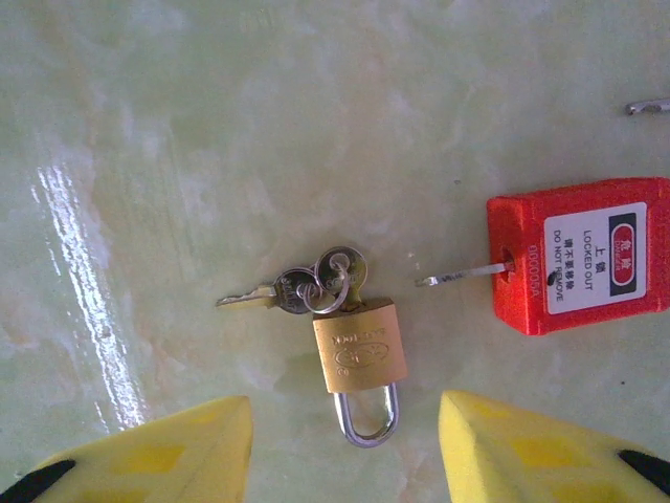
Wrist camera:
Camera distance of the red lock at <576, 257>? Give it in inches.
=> Close to 4.4 inches.
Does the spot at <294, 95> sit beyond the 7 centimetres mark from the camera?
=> Yes.
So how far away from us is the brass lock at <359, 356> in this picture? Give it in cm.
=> Approximately 12.0 centimetres.
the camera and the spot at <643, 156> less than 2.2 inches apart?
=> No.
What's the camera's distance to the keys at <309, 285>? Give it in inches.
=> Depth: 4.9 inches.
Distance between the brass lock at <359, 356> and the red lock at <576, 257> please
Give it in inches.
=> Straight line: 2.6 inches.
